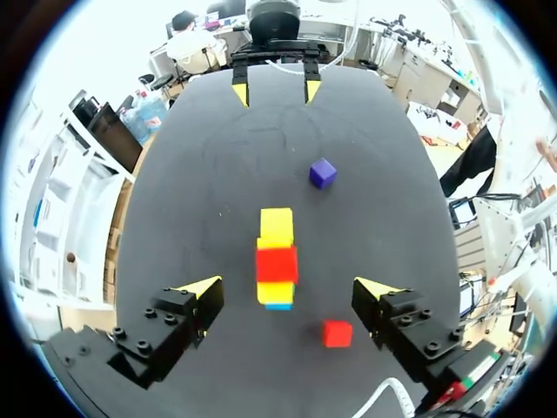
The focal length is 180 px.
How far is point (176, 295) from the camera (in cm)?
6.7
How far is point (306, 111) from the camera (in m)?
0.37
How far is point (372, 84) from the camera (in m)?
0.43
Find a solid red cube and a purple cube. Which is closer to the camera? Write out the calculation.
Solid red cube: at (337, 331), depth ≈ 19.1 cm
Purple cube: at (322, 171), depth ≈ 27.0 cm
Comparison: 19.1 < 27.0
Closer: solid red cube
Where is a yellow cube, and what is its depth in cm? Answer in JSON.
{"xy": [271, 293], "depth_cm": 15.3}
